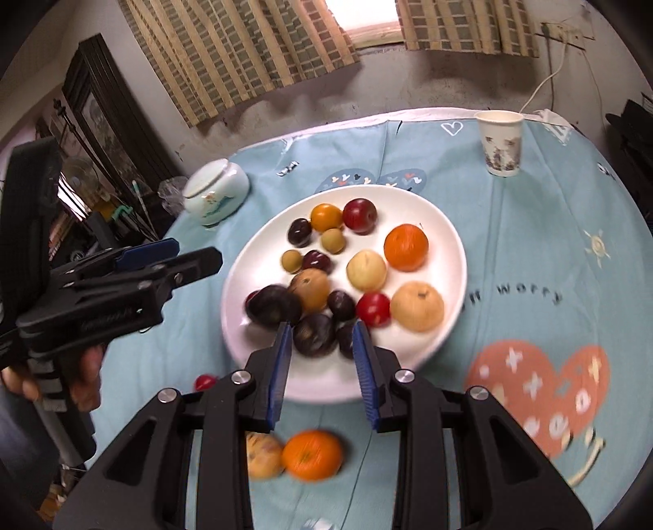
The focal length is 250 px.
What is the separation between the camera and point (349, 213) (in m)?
0.273

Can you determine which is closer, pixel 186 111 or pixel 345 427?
pixel 345 427

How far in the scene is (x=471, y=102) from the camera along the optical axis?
67.2 cm

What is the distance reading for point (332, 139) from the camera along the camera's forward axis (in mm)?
466

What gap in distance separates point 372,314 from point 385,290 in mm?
43

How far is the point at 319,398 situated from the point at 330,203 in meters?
0.235

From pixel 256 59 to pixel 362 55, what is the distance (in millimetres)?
384

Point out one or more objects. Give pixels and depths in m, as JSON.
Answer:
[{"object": "speckled fruit", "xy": [263, 455], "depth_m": 0.154}, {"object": "plate", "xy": [408, 359], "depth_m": 0.169}, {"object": "orange", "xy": [312, 455], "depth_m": 0.140}]

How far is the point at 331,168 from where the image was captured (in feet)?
1.322

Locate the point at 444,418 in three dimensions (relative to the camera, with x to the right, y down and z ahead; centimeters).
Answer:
(3.7, 4.7, 6.0)

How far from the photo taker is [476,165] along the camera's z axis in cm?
28.8

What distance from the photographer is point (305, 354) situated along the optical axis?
207 mm

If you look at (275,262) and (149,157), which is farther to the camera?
(149,157)

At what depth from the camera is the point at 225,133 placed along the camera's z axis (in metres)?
1.095

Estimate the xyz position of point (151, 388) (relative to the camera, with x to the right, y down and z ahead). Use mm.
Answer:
(-241, 171, 259)

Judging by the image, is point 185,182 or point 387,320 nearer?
point 387,320

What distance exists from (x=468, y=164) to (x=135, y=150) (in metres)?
1.610

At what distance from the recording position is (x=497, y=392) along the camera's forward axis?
0.141 m
